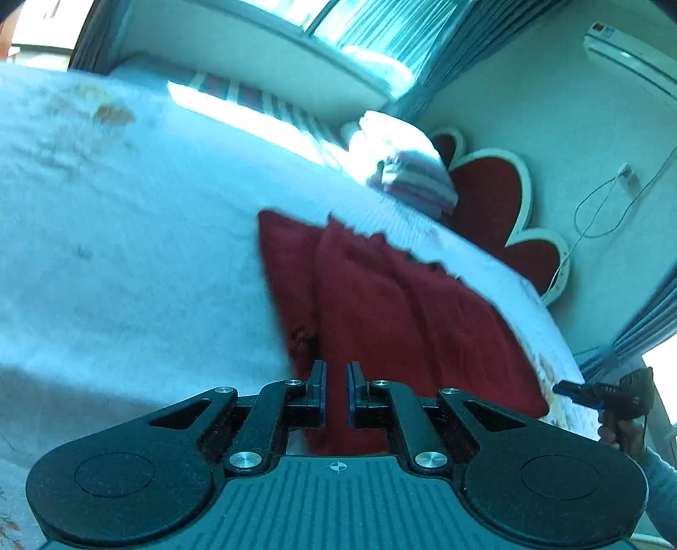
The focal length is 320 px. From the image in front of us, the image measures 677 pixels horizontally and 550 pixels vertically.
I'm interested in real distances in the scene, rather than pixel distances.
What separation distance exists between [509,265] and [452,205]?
0.45 meters

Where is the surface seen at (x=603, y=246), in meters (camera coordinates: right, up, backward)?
(1.282, 0.228, -1.120)

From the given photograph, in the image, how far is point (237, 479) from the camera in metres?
0.06

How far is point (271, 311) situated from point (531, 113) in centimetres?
210.3

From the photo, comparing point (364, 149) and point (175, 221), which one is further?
point (364, 149)

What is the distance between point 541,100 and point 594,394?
6.339 ft

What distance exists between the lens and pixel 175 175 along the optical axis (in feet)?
0.88

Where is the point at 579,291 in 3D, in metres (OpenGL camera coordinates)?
(1.166, 0.007, -1.206)

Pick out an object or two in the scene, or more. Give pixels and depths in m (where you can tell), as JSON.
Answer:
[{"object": "dark red knitted garment", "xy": [381, 305]}, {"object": "red heart-shaped headboard", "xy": [495, 199], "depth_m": 1.593}]

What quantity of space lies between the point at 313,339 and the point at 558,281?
4.829ft

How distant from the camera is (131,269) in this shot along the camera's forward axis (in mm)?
182

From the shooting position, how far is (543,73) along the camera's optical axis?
1.37 metres

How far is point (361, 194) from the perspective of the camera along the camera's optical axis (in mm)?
545

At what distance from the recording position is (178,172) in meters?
0.27

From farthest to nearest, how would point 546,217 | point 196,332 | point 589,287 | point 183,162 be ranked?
1. point 546,217
2. point 589,287
3. point 183,162
4. point 196,332

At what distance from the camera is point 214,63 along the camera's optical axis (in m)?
1.33

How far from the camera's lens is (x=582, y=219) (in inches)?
48.13
